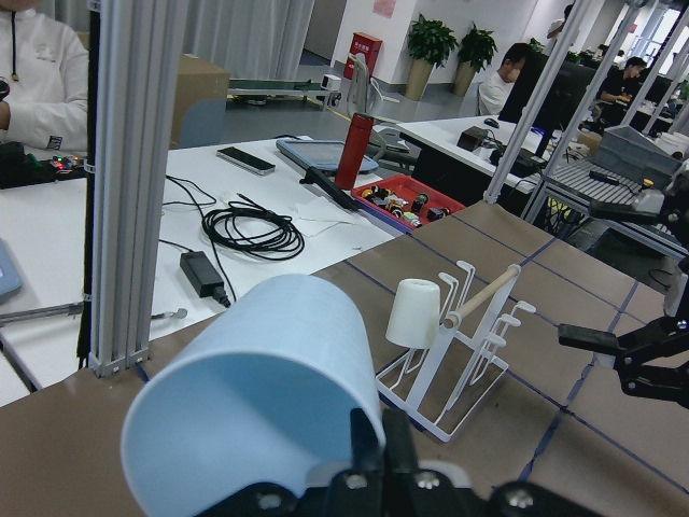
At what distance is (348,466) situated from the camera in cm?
14.1

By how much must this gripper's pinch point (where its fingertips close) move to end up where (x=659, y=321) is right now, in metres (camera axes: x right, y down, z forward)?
(0.198, -0.016, 0.175)

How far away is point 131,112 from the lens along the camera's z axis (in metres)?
0.451

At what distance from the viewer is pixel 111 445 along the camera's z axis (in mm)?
541

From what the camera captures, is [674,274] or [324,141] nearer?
[674,274]

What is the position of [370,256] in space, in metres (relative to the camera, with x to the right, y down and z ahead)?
(0.050, -0.008, 1.045)

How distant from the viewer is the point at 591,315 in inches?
43.48

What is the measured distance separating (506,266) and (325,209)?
0.487 m

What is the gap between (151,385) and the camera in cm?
14.5

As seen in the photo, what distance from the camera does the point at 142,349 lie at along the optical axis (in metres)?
0.630

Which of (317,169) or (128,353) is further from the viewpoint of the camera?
(317,169)

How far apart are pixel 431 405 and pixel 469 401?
0.235 ft

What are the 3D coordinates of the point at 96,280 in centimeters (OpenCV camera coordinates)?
(-27.0, 2.2, 53.7)

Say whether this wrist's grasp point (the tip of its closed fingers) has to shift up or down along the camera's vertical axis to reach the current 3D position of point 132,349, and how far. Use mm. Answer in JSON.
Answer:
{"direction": "down", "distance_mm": 52}

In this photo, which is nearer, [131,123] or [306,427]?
[306,427]

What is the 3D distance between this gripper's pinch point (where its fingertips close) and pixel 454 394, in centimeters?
58.8

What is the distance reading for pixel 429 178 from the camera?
2290 millimetres

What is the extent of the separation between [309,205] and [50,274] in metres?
0.656

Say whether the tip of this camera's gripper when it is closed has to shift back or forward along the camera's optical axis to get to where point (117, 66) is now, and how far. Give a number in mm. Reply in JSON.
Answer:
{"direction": "forward", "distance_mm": 260}

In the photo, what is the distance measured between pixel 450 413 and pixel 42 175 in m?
0.966

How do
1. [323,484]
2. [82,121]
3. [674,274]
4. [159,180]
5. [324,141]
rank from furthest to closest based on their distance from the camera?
[324,141] → [82,121] → [159,180] → [674,274] → [323,484]

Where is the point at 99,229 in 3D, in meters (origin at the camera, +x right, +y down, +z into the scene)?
(-0.251, -0.031, 0.506)

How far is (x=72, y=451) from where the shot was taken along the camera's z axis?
0.522 meters

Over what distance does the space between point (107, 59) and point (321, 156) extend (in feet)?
3.829

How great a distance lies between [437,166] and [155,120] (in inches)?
74.34

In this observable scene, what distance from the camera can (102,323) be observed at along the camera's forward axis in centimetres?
55.7

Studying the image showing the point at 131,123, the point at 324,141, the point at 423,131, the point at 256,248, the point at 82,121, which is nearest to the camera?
the point at 131,123
